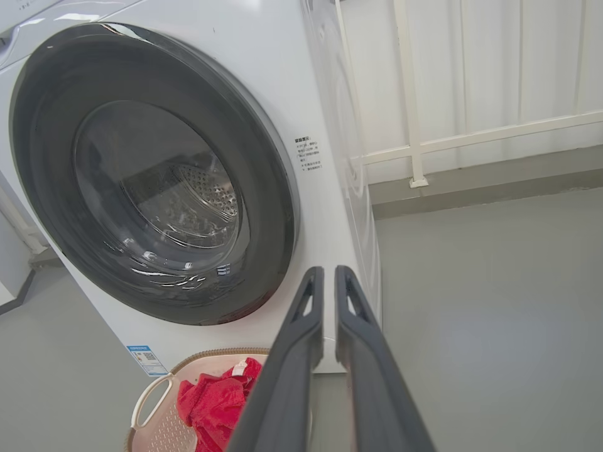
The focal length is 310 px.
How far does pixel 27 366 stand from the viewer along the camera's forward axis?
0.960m

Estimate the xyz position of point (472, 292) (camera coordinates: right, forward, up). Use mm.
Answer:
(401, 701, -155)

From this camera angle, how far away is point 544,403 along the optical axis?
0.446 m

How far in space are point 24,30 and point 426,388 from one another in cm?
80.4

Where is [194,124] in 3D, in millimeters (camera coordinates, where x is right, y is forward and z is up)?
(-129, 379, 123)

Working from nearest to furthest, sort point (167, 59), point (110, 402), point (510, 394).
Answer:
point (167, 59)
point (510, 394)
point (110, 402)

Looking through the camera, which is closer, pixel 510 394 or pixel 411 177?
pixel 510 394

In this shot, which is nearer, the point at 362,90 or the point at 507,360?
the point at 507,360

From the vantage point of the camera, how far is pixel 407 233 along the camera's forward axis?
101.7cm

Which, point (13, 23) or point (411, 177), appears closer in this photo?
point (13, 23)

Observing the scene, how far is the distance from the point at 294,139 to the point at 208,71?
121mm

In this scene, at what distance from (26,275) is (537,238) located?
7.155 ft

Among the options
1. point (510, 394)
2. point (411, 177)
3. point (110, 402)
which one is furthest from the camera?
point (411, 177)

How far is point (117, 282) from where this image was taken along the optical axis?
0.539 m

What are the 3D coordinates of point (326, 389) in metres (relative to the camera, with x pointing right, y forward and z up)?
(0.048, 0.577, -0.307)

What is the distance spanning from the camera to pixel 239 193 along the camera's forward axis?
1.346 ft

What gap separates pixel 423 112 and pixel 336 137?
80.8 cm

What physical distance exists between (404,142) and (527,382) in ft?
2.766

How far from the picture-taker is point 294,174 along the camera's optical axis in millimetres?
409

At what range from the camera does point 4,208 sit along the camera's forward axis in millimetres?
1646

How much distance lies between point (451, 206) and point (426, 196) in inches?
4.02

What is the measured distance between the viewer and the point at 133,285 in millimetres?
537

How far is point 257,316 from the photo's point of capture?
1.787ft
